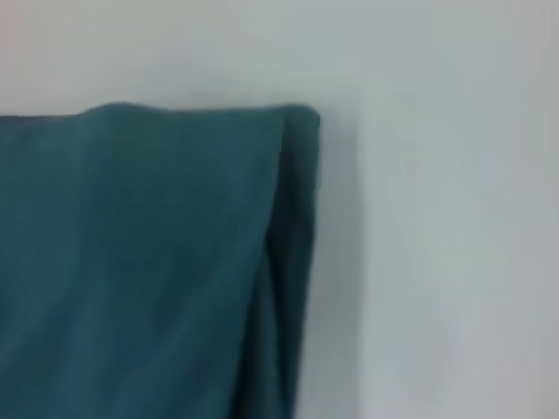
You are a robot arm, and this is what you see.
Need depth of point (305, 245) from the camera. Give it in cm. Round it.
27cm
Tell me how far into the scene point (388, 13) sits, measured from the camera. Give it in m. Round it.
0.30m
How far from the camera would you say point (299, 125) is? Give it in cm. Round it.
28cm
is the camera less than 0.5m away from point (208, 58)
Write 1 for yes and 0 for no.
1
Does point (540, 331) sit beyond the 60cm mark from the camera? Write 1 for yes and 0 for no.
0
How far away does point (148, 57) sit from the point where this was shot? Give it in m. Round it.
0.33m
